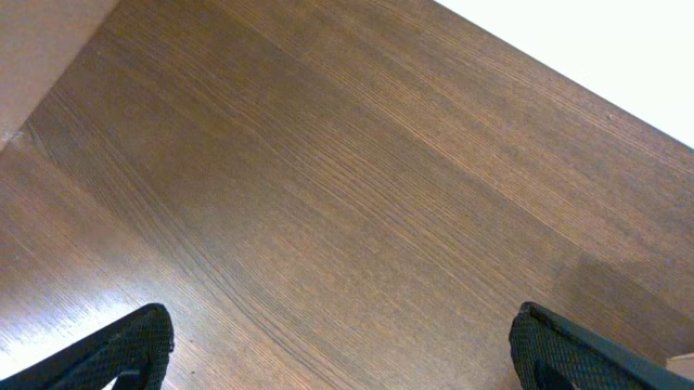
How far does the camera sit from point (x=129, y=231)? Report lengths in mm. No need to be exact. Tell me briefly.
Roughly 409 mm from the viewpoint.
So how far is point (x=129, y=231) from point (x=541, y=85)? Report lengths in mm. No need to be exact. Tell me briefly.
496 mm or so.
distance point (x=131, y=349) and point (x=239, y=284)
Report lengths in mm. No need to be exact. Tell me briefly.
Around 324 mm, point to point.
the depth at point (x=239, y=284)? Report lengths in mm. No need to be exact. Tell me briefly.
It's 387 mm away.
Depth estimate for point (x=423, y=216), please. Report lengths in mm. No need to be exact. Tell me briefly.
Roughly 377 mm.
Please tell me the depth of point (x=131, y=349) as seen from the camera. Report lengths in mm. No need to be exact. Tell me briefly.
It's about 77 mm away.
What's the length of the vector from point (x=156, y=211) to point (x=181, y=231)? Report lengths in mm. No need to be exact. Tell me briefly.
Looks like 40 mm.
